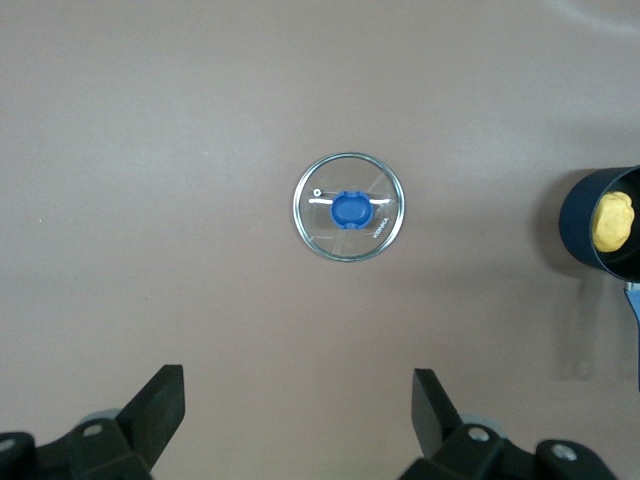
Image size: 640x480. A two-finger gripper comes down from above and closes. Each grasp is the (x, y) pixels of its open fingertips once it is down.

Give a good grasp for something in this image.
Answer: [[323, 209], [376, 208]]

